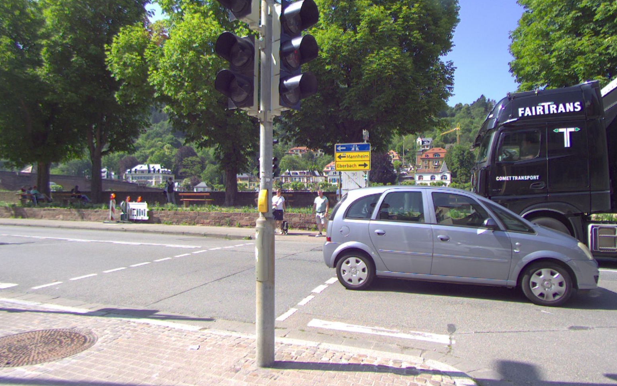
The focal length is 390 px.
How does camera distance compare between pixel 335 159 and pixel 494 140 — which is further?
pixel 335 159

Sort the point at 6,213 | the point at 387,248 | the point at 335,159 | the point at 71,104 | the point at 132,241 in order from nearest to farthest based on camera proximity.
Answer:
the point at 387,248, the point at 132,241, the point at 335,159, the point at 6,213, the point at 71,104

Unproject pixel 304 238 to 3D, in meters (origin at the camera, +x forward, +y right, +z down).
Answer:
(6.34, -0.08, 0.70)

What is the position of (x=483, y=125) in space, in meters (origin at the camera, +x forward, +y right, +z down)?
(9.77, 4.26, -1.59)

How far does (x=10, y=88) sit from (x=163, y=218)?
46.9 feet

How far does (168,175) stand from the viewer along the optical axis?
25422 mm

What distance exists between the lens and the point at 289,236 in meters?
6.53

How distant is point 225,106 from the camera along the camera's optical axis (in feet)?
10.3

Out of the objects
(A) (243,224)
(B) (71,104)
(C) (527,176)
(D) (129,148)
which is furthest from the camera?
(D) (129,148)

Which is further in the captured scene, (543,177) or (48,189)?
(48,189)

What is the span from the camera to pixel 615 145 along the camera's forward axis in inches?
348

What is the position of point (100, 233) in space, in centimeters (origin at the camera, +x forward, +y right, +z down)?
(1409, -763, 143)

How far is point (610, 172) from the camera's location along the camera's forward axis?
8.82 meters

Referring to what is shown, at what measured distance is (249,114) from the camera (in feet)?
10.7

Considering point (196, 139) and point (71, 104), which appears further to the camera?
point (71, 104)

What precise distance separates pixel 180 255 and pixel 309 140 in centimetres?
1501

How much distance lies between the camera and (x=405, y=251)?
5.95m

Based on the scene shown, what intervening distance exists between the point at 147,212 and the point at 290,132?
8.76 m

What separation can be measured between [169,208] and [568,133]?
1671 cm

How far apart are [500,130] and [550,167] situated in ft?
4.28

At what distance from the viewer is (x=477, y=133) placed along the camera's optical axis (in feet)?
35.7

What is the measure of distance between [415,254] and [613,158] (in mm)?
7718

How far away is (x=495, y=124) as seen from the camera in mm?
9417
